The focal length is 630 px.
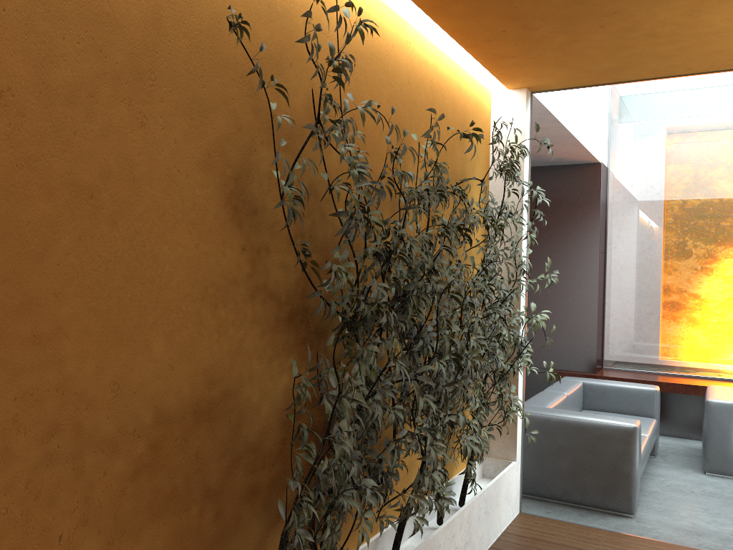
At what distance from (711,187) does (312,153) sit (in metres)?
6.10

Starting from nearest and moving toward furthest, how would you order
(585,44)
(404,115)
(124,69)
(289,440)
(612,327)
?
(124,69) → (289,440) → (404,115) → (585,44) → (612,327)

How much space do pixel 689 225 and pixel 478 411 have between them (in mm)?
4943

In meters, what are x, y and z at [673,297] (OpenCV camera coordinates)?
(3.52, 0.26, 7.26)

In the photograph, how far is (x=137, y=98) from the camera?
179cm

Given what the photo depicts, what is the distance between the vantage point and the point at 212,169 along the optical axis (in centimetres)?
206

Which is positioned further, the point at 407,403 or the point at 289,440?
the point at 407,403

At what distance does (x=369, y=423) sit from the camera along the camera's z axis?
217 centimetres

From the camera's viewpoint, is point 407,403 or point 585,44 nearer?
point 407,403

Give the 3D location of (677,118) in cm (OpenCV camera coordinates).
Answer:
(355, -179, 725)

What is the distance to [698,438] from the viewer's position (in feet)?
22.0

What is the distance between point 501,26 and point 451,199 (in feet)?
3.37

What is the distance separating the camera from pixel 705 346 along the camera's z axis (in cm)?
710

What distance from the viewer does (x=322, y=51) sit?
2608 millimetres

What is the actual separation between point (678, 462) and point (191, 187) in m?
5.60

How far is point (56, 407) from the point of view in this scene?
1594 mm

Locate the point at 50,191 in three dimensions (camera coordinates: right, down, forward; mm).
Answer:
(-779, -205, 1564)

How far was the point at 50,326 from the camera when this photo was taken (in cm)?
157

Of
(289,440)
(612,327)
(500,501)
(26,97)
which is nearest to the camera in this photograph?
(26,97)

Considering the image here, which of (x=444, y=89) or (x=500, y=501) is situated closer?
(x=444, y=89)

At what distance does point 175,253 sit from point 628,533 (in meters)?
3.71

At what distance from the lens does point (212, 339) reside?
2082 mm

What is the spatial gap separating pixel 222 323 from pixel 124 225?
51 centimetres
